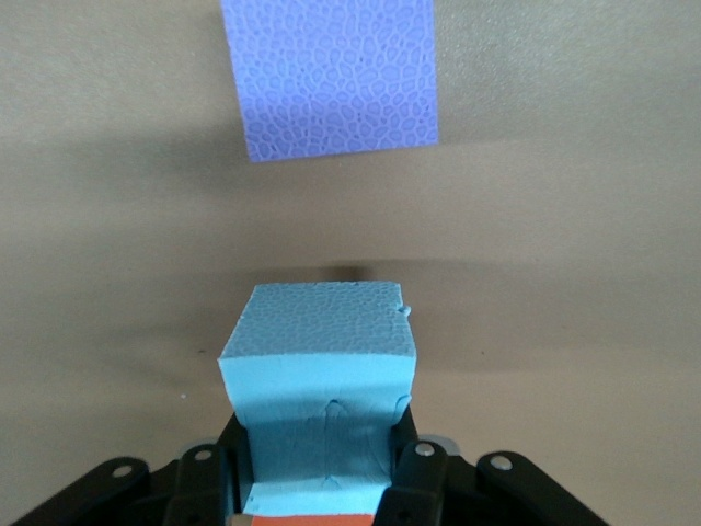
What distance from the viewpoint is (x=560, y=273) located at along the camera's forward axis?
20.5 cm

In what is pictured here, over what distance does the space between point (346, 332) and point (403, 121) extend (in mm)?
73

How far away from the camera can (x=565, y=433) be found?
9.46 inches

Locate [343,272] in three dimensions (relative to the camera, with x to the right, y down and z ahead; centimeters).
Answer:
(-0.5, 0.4, 21.1)

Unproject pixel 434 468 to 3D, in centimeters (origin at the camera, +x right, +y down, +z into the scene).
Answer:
(2.1, 5.3, 10.9)

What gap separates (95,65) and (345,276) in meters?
0.14

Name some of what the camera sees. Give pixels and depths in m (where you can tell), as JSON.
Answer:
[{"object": "orange block", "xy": [301, 522]}, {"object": "purple block", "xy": [328, 76], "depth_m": 0.132}, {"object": "blue block", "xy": [317, 328], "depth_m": 0.141}]

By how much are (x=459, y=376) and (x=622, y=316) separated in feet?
0.29

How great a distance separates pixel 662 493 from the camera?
253 millimetres

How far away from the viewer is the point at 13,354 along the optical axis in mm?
241

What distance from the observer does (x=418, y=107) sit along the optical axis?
141mm

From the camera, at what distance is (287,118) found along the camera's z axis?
14.0 cm

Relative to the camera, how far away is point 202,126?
0.617 ft

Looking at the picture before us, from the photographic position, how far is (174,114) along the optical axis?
187 millimetres

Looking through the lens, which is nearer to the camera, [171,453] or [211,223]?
[211,223]

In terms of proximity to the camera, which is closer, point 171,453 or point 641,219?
point 641,219

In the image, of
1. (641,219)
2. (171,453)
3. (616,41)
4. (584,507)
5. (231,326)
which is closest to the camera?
(584,507)

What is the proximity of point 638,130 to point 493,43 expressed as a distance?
0.07 m
